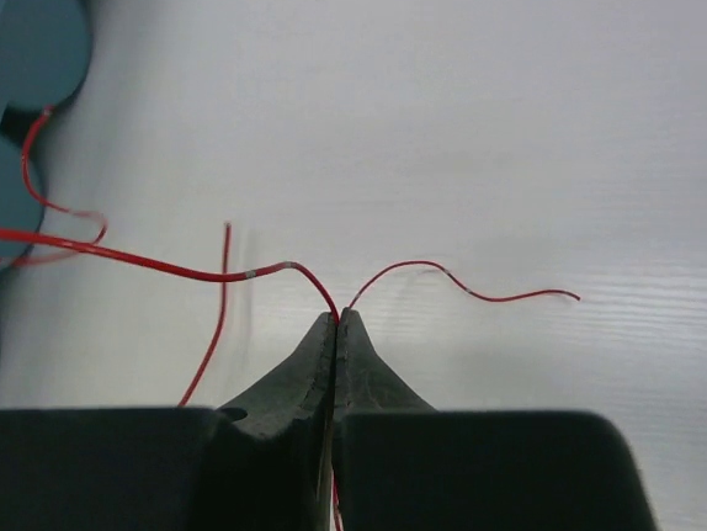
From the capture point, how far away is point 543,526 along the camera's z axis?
0.029m

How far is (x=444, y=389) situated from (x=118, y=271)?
0.222 metres

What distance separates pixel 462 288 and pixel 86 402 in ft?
0.815

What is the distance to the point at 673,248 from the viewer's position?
0.691ft

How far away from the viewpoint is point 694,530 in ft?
0.633

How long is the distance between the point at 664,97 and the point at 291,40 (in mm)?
208

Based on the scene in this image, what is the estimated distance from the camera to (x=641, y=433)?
204 millimetres

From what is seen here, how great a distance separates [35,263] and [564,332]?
0.351 m

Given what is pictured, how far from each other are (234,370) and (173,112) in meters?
0.177

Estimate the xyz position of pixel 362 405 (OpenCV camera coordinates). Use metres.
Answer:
(0.001, 0.023, 0.078)

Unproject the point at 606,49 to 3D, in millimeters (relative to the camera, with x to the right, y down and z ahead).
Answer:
(123, -105, 233)

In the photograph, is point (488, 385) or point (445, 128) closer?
point (488, 385)

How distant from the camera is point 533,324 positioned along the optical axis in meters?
0.226

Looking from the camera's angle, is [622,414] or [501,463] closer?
[501,463]

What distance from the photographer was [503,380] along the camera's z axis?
22.7 cm

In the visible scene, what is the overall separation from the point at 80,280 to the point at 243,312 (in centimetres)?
13.3

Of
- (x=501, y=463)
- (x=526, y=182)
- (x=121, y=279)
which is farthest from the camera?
(x=121, y=279)

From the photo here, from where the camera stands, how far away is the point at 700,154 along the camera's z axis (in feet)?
0.697

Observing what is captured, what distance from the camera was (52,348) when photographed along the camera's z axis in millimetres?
330

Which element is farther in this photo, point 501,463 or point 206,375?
point 206,375

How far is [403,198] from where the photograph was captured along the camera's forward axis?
258mm

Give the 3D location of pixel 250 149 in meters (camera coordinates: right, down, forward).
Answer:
(-0.063, -0.071, 0.298)

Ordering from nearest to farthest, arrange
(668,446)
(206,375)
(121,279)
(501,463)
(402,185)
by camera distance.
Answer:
(501,463), (668,446), (402,185), (206,375), (121,279)
